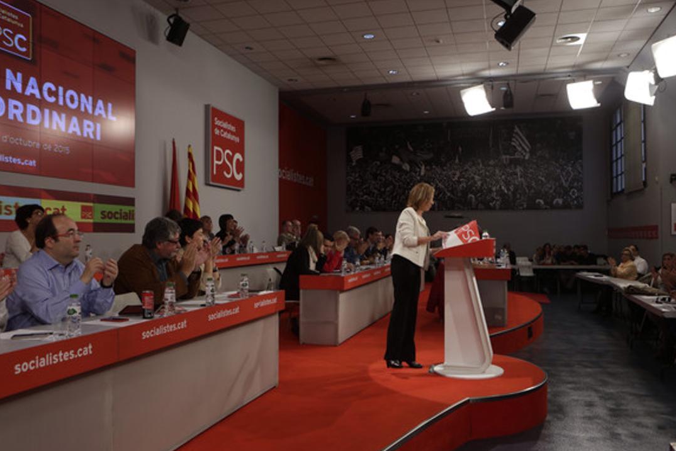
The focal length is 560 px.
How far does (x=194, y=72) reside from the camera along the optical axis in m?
7.74

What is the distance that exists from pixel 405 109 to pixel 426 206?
8.94 meters

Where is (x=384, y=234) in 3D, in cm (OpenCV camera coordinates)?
(122, 22, 1436)

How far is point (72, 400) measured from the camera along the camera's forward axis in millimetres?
2024

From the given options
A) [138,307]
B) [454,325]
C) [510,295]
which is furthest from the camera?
[510,295]

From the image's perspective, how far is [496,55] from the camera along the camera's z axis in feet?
28.5

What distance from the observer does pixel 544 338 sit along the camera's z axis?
258 inches

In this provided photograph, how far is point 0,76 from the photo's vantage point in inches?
184

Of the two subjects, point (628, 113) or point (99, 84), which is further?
point (628, 113)

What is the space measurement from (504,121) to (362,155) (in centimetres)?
361

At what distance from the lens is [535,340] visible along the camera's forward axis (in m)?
6.47

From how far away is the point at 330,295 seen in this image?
5284 millimetres

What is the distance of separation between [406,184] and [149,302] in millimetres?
11874

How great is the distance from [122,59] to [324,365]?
13.5 ft

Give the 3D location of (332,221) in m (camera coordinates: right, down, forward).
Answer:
(-0.15, -0.11, 14.75)

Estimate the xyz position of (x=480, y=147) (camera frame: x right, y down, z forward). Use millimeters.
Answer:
(3533, -1939, 13711)

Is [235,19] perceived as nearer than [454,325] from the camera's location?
No

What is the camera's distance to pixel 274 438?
2.82 metres

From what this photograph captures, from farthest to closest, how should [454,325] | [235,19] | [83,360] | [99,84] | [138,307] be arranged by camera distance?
1. [235,19]
2. [99,84]
3. [454,325]
4. [138,307]
5. [83,360]

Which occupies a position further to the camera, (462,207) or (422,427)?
(462,207)

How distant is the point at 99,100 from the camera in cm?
579

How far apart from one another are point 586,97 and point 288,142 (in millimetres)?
5942

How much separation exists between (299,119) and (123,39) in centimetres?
660
